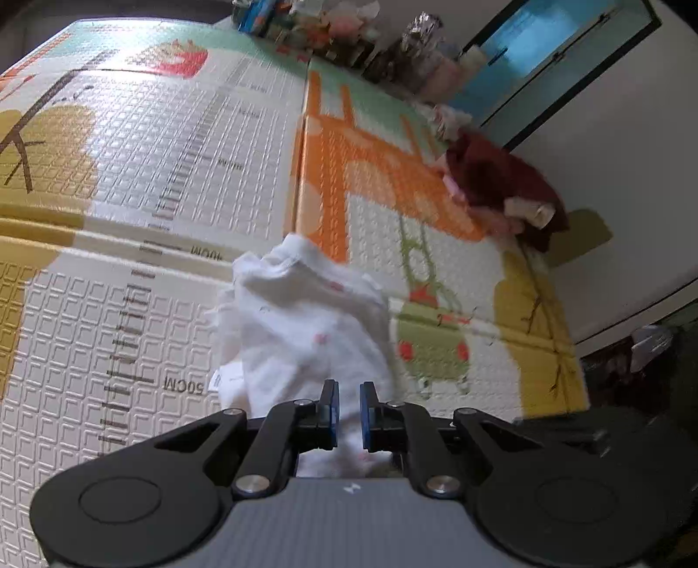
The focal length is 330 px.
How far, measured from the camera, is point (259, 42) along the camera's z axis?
49.0 cm

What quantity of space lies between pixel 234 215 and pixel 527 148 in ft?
6.552

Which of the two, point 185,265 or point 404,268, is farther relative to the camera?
point 404,268

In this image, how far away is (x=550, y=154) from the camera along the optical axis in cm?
149.3

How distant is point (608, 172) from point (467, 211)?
1510mm

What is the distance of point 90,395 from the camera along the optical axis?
0.156 m

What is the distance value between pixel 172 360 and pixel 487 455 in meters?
0.202

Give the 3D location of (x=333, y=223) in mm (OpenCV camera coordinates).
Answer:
(-18, -89, 335)

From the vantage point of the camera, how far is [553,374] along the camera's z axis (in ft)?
1.503

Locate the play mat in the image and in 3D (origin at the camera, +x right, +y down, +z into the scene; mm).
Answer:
(174, 174), at (-166, -127, 258)

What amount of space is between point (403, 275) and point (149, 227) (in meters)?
0.261

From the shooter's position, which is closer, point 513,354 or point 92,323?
point 92,323

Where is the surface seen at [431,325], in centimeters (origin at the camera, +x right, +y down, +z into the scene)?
(8.8, 1.8, 34.6)

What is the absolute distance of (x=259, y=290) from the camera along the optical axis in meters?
0.192

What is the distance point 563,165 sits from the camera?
1.443 meters

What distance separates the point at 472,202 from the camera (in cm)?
50.5

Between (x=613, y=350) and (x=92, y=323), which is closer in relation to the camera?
(x=92, y=323)

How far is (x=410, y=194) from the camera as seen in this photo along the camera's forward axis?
0.444m
